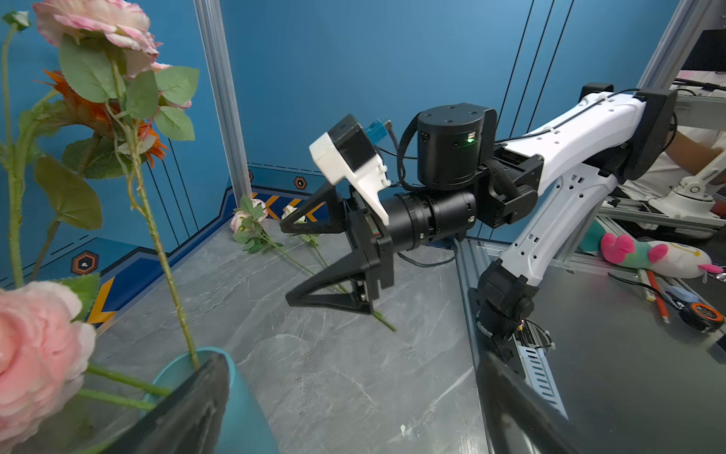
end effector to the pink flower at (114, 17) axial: 19.7 centimetres
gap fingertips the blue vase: 22.5 centimetres
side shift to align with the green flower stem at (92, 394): left 16.7 centimetres
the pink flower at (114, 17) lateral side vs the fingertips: left
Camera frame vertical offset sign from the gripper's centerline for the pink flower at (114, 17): up
